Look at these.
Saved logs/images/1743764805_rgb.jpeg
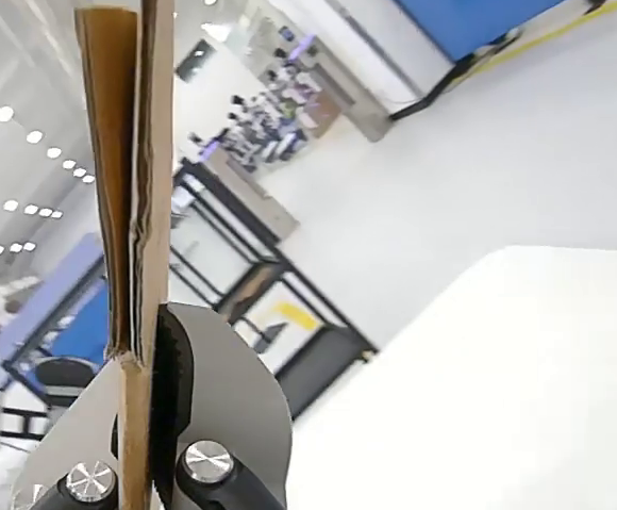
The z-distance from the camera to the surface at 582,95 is 2.81m.
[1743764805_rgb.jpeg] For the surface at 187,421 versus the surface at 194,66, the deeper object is the surface at 194,66.
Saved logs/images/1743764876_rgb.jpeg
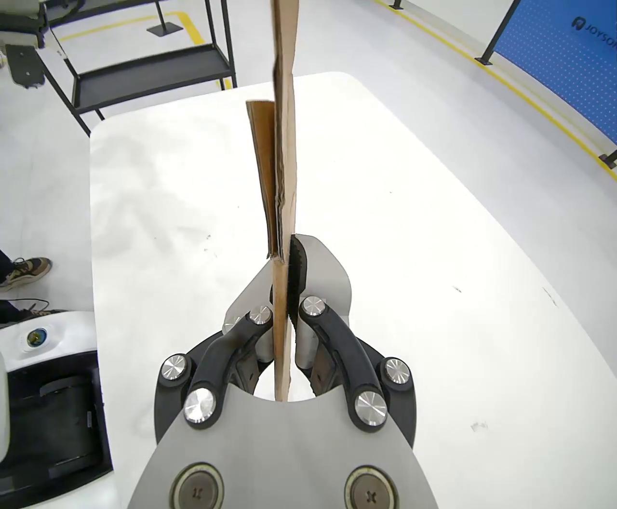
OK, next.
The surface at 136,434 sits 0.23m from the camera.
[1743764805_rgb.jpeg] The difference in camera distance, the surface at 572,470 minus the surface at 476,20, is -3.76m.
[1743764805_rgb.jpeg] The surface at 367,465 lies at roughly 0.57m from the camera.
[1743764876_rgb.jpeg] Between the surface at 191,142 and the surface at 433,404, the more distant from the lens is the surface at 191,142.
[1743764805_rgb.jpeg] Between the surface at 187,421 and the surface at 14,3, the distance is 5.27m.
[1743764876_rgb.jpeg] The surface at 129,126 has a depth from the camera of 0.43m.
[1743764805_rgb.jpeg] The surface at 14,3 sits 4.20m from the camera.
